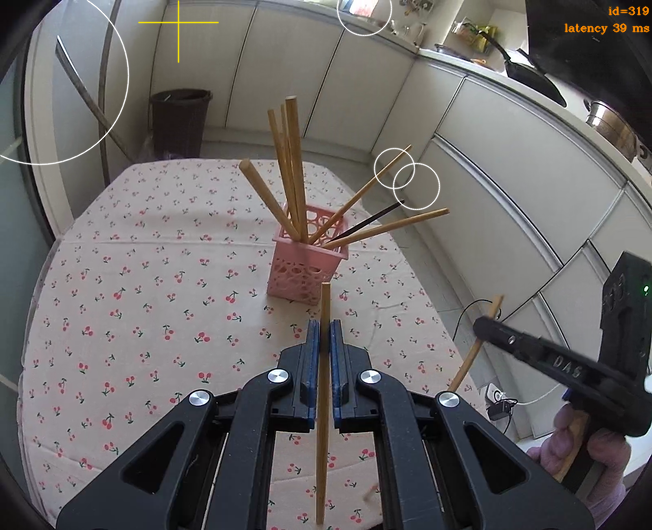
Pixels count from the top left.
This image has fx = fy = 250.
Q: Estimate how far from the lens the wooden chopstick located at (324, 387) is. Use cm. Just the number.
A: 11.8
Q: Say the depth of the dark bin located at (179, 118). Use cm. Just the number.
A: 66.9
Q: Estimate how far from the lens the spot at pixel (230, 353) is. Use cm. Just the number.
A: 24.4
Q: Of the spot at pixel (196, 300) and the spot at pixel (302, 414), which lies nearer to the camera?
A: spot at pixel (302, 414)
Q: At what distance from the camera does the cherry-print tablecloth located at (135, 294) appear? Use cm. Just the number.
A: 24.0
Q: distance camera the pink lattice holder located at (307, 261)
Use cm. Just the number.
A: 26.0
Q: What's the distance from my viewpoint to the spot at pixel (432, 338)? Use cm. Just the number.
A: 34.8
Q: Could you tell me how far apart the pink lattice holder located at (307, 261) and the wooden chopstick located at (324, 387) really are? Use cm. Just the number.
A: 15.8
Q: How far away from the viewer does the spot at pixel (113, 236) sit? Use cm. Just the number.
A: 27.4
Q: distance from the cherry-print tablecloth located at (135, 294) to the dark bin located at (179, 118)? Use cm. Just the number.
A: 76.0
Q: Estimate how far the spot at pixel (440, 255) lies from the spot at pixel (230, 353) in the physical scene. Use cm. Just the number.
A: 89.7
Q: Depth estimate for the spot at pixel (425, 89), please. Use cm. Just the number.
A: 87.4
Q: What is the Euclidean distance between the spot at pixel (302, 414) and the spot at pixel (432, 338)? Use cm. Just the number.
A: 33.6
